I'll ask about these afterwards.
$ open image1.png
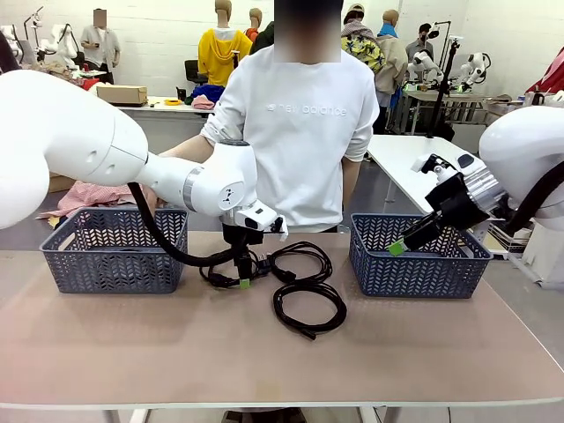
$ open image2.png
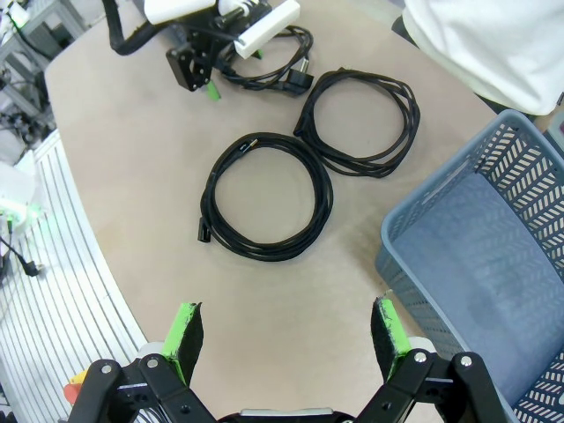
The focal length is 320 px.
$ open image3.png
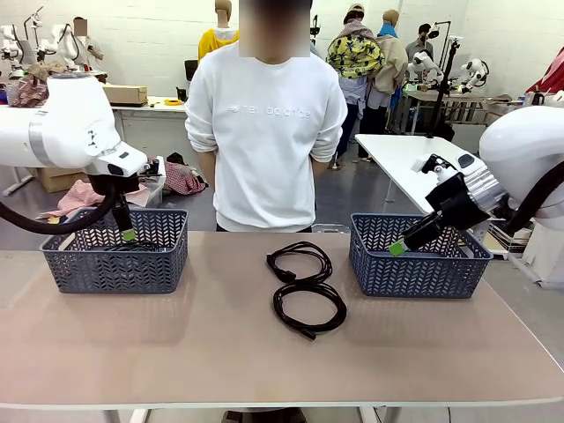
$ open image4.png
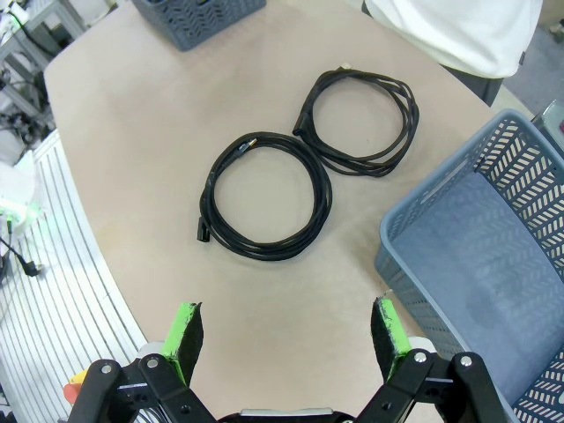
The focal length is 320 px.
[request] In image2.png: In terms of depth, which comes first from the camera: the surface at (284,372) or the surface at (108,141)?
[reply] The surface at (284,372) is nearer.
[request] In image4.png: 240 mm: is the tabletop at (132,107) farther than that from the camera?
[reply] yes
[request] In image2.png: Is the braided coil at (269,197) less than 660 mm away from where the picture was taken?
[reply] yes
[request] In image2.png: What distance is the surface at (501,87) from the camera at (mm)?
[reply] 365 mm, roughly.
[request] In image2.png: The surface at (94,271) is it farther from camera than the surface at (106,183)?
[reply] yes
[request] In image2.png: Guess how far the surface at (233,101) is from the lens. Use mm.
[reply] Close to 463 mm.
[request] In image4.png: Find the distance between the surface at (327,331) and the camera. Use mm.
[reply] It's 346 mm away.
